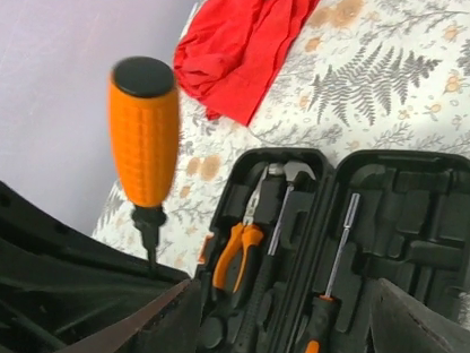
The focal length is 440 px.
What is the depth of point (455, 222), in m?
0.347
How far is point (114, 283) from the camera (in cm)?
24.6
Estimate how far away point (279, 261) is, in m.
0.466
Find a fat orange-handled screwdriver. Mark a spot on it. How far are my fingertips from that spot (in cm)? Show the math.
Where the fingertips would meet: at (284, 288), depth ≈ 14.9 cm
Fat orange-handled screwdriver: at (142, 91), depth ≈ 14.9 cm
Ahead = object depth - fingertip depth = 14.9 - 14.9 = 0.0 cm
Right of the fingertips ≈ -4.8 cm
Down from the fingertips ≈ -6.6 cm
Straight-line distance = √(ahead² + right² + down²) = √(0.0² + (-4.8)² + (-6.6)²) = 8.2 cm
